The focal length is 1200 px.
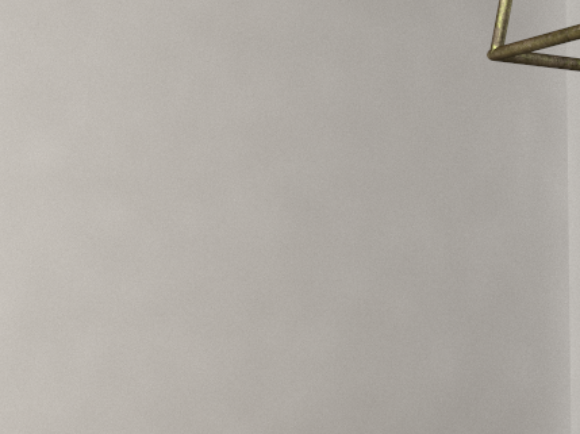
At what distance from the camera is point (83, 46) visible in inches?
126

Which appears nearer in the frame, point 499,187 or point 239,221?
point 239,221

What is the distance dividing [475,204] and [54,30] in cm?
144

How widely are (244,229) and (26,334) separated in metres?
0.69

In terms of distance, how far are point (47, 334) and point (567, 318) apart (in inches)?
70.8

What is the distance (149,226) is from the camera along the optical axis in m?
3.26

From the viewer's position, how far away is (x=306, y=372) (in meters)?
3.48

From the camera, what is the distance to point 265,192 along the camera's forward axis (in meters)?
3.45

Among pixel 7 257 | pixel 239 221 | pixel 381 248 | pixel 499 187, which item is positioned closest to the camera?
pixel 7 257

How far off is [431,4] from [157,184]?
3.64 ft

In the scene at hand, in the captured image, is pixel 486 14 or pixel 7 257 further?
pixel 486 14

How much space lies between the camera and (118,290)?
321cm

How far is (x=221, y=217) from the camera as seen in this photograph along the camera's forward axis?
3.37 meters

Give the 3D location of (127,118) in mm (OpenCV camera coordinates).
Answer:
(-433, -262, 3252)

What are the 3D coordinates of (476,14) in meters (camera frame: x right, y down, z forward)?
(0.60, -0.65, 3.88)

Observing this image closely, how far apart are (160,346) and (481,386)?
1.13 meters

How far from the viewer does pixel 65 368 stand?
10.2 feet

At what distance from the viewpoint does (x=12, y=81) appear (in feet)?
10.2

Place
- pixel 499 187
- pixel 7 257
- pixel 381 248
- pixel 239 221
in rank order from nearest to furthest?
pixel 7 257 → pixel 239 221 → pixel 381 248 → pixel 499 187

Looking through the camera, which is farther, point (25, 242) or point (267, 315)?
point (267, 315)

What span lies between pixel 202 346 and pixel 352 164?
73cm

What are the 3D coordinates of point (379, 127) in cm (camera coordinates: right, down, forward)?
(27, -27, 366)

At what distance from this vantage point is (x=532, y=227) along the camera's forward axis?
12.9 feet
